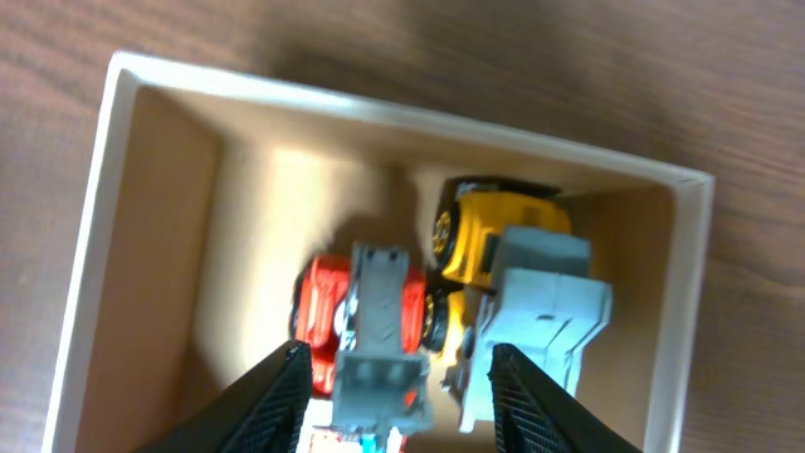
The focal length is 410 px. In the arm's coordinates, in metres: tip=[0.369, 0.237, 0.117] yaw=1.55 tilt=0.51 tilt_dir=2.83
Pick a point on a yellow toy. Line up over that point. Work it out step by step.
Yellow toy: at (473, 220)
Going straight down, the gripper lands at: (375, 328)
Offset right in the image ≈ 0.046 m
Offset up in the image ≈ 0.041 m
Image right, in the arm's axes = (cos(yaw), sin(yaw)) = (cos(1.55), sin(1.55)) = (0.021, 1.000)
Image up, in the arm's axes = (-sin(yaw), cos(yaw)) = (-1.000, 0.021)
Move = offset right × image right + offset up × image up = 0.046 × (0.021, 1.000) + 0.041 × (-1.000, 0.021) = (-0.040, 0.047) m
New position = tip + move = (0.369, 0.237) + (-0.040, 0.047) = (0.329, 0.284) m
Length of the move = √((-0.040)² + 0.047²) = 0.062 m
Lined up to begin with (within 0.02 m)? 0.062 ≥ 0.02, so no
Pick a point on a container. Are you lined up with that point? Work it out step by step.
Container: at (255, 170)
Going straight down, the gripper lands at: (375, 328)
Offset right in the image ≈ -0.055 m
Offset up in the image ≈ 0.068 m
Image right, in the arm's axes = (cos(yaw), sin(yaw)) = (cos(1.55), sin(1.55)) = (0.021, 1.000)
Image up, in the arm's axes = (-sin(yaw), cos(yaw)) = (-1.000, 0.021)
Move = offset right × image right + offset up × image up = -0.055 × (0.021, 1.000) + 0.068 × (-1.000, 0.021) = (-0.069, -0.054) m
New position = tip + move = (0.369, 0.237) + (-0.069, -0.054) = (0.300, 0.183) m
Length of the move = √((-0.069)² + (-0.054)²) = 0.088 m
Lined up (within 0.02 m)? 0.088 ≥ 0.02, so no
